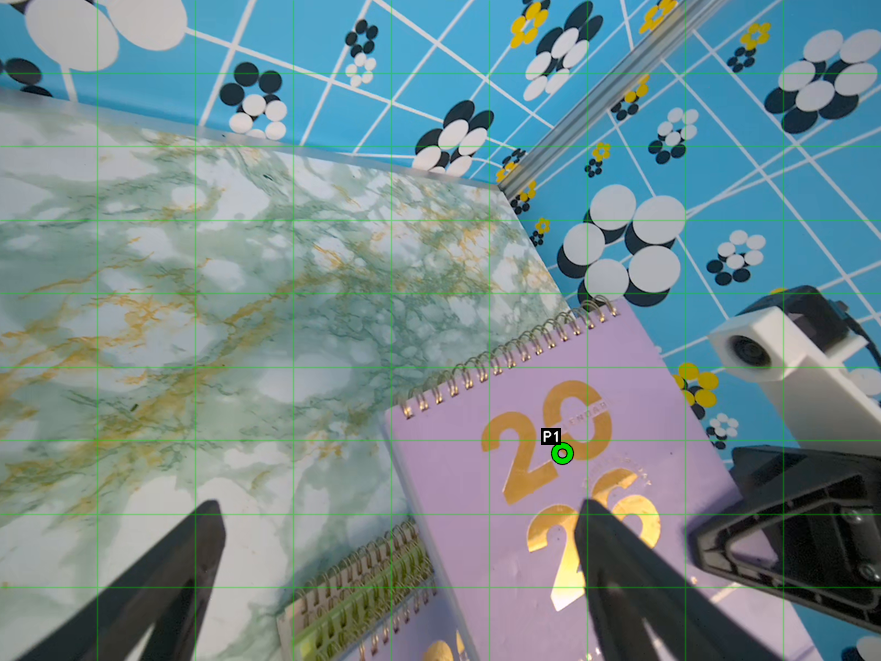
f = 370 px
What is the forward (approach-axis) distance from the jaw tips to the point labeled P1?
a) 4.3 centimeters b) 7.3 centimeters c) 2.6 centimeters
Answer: b) 7.3 centimeters
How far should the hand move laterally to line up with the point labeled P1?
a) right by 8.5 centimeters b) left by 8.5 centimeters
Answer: a) right by 8.5 centimeters
